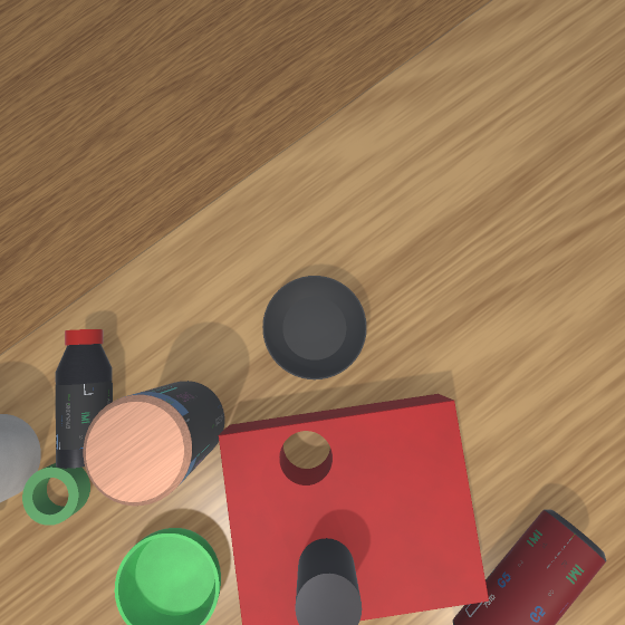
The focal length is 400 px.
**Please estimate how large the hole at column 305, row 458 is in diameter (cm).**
4.4 cm

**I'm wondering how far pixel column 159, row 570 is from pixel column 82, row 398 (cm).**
17.3 cm

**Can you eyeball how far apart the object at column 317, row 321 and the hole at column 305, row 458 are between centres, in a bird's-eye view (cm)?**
10.9 cm

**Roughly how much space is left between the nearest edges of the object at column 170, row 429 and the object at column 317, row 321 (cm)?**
6.5 cm

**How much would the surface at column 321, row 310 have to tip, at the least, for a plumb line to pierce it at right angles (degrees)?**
0°

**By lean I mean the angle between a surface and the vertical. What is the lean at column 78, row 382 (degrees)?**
72°

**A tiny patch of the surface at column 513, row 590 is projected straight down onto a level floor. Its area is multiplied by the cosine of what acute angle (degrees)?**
52°

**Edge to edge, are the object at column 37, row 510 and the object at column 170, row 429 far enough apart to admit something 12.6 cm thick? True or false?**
False

